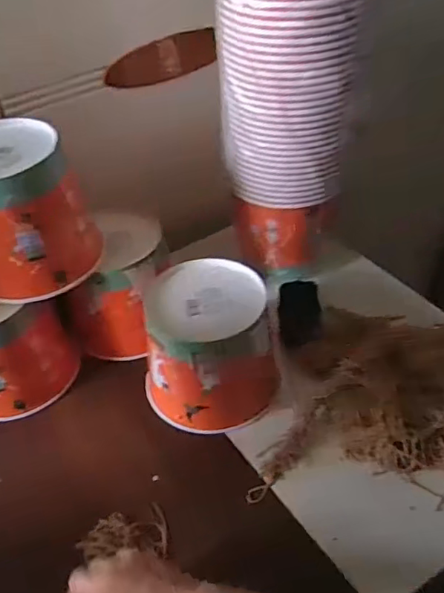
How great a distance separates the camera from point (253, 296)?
22.82 inches

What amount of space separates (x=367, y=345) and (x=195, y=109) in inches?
16.20

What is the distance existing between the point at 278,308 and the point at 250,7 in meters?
0.348

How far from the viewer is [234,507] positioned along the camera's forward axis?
0.542 m

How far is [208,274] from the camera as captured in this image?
608mm

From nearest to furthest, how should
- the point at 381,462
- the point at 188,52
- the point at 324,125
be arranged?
the point at 381,462
the point at 324,125
the point at 188,52

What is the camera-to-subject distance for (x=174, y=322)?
563 mm

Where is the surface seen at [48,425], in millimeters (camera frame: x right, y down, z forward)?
(-208, 156, 624)

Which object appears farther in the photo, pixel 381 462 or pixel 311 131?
pixel 311 131

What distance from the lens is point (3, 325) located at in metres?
0.598

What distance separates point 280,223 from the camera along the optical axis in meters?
0.730

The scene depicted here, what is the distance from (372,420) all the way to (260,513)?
0.154 metres

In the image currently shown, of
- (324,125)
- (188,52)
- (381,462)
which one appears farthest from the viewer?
(188,52)

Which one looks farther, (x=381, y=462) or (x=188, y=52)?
(x=188, y=52)

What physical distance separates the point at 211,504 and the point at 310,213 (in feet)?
1.268

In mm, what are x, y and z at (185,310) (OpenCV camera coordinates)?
(-38, 18, 570)

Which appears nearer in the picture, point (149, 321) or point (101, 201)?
point (149, 321)

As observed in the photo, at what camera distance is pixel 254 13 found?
0.567m

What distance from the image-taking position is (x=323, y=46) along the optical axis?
582 millimetres

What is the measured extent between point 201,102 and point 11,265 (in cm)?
38.5

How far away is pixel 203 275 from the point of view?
608mm

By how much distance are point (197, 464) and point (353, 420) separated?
17.8 cm

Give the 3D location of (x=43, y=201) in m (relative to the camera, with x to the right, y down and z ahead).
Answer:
(-0.182, -0.093, 0.561)
